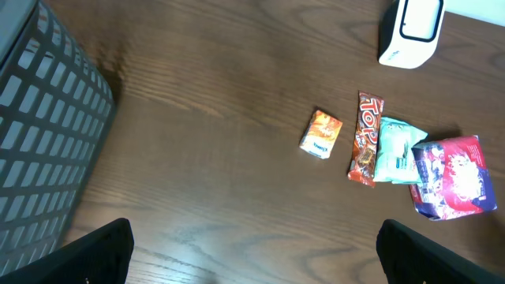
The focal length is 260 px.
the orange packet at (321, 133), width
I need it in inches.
2.1 in
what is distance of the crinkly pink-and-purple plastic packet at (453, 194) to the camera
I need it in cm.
42.1 cm
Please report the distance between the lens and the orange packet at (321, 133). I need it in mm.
459 mm
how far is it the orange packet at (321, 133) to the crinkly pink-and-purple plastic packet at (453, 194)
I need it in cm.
23.7 cm
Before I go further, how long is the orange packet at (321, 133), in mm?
77 mm
